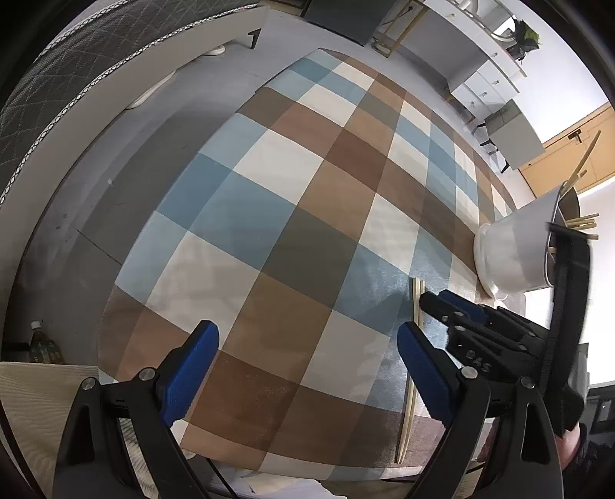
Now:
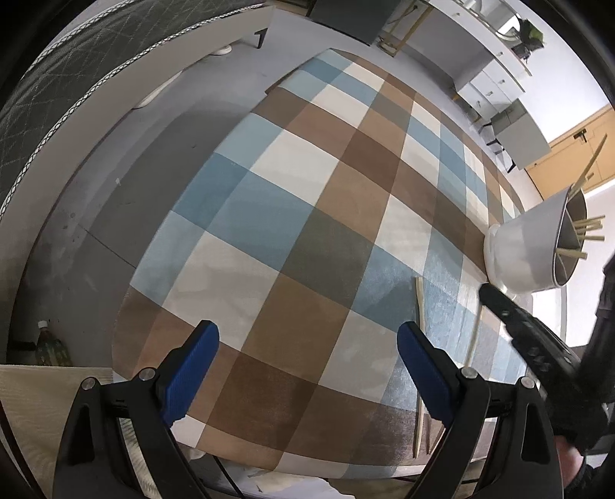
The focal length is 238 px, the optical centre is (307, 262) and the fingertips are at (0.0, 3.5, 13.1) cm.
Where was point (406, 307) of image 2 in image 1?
[393, 307]
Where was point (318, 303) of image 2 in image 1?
[299, 302]
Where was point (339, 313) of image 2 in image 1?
[322, 312]
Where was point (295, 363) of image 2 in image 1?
[277, 362]
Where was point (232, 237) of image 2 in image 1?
[214, 236]
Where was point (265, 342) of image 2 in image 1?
[246, 341]
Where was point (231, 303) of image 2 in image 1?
[212, 302]
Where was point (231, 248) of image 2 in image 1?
[213, 248]
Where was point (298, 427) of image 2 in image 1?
[281, 428]
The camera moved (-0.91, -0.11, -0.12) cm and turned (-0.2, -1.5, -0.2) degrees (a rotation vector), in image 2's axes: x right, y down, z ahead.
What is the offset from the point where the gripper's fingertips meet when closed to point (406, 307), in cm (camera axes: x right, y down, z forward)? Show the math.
Match in image 1: (393, 307)
Lens distortion: small
With the camera's turn undone = (393, 307) rotated by (0.2, 1.5, 0.2) degrees = (400, 307)
Parallax in x = 400 - 406 = -6 px, too small to triangulate
Depth ~ 20.0 cm
Right of the camera ~ 9.1 cm
Down from the camera ~ 4.1 cm
Offset = (right, down, depth) - fingertips = (9.1, 4.1, 20.0) - (0.0, 3.5, 13.1) = (9.1, 0.6, 6.9) cm
Between the fingers? no
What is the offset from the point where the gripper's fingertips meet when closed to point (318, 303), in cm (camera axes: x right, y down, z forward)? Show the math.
Match in image 1: (299, 302)
Lens distortion: small
With the camera's turn undone = (299, 302) rotated by (0.2, 1.5, 0.2) degrees = (305, 301)
Parallax in x = 305 - 318 = -13 px
Pixels from centre = 305 - 307 = -2 px
Depth = (focal length * move right - pixels from centre * move ahead) / parallax = (238 * (-0.91) - (-2) * (-0.12)) / (-13) = (-216.58 - 0.24) / (-13) = -216.82 / (-13) = 16.7 cm
Right of the camera = (x - centre x) * depth / focal length = (318 - 307) * 16.7 / 238 = 0.8 cm
Down from the camera = (y - centre y) * depth / focal length = (303 - 262) * 16.7 / 238 = 2.9 cm
Offset = (right, down, depth) - fingertips = (0.8, 2.9, 16.7) - (0.0, 3.5, 13.1) = (0.8, -0.6, 3.6) cm
Between the fingers? no
